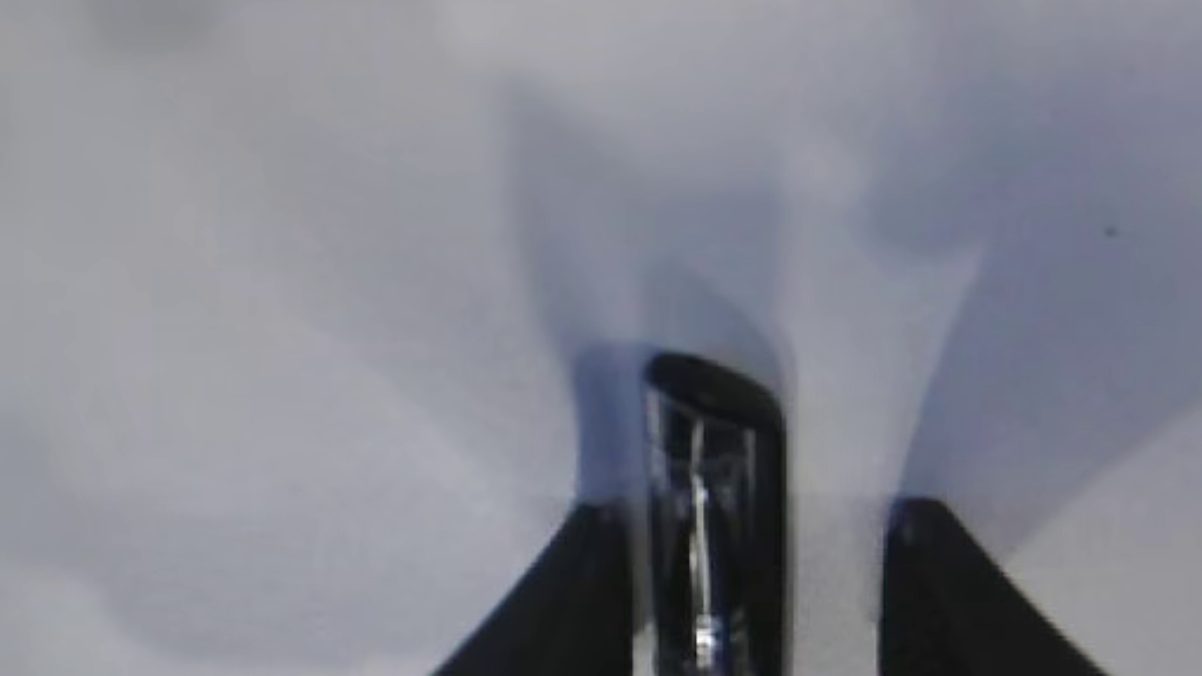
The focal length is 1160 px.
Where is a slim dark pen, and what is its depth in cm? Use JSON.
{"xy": [716, 438], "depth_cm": 10.6}
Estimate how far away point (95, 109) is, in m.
0.10
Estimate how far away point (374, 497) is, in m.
0.12
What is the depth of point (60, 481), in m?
0.12
